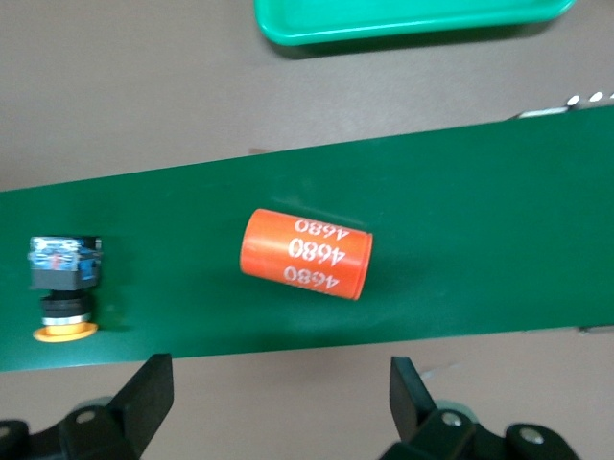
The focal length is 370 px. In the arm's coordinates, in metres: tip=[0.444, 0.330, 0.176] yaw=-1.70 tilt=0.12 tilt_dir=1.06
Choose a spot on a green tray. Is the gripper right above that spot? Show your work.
Green tray: pixel (291, 23)
Spot straight below the gripper: (309, 302)
Offset right in the picture ≈ -0.020 m
Offset up in the picture ≈ 0.229 m
Picture right, in the arm's axes = (cos(yaw), sin(yaw)) = (cos(-1.70), sin(-1.70)) = (-0.129, -0.992)
Picture up, in the arm's axes = (-sin(yaw), cos(yaw)) = (0.992, -0.129)
Move = offset right * picture right + offset up * picture up = -0.020 * (-0.129, -0.992) + 0.229 * (0.992, -0.129) = (0.230, -0.010) m
Target = tip + move = (0.444, 0.330) + (0.230, -0.010) = (0.674, 0.320) m
Distance to move = sqrt(0.230^2 + (-0.010)^2) = 0.230 m
Lined up (within 0.02 m)? 0.230 >= 0.02, so no
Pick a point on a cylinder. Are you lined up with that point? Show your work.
Cylinder: pixel (303, 253)
Spot straight below the gripper: (309, 302)
Offset right in the picture ≈ 0.003 m
Offset up in the picture ≈ 0.044 m
Picture right, in the arm's axes = (cos(yaw), sin(yaw)) = (cos(-1.70), sin(-1.70)) = (-0.129, -0.992)
Picture up, in the arm's axes = (-sin(yaw), cos(yaw)) = (0.992, -0.129)
Move = offset right * picture right + offset up * picture up = 0.003 * (-0.129, -0.992) + 0.044 * (0.992, -0.129) = (0.043, -0.009) m
Target = tip + move = (0.444, 0.330) + (0.043, -0.009) = (0.487, 0.321) m
Distance to move = sqrt(0.043^2 + (-0.009)^2) = 0.044 m
Lined up (within 0.02 m)? 0.044 >= 0.02, so no
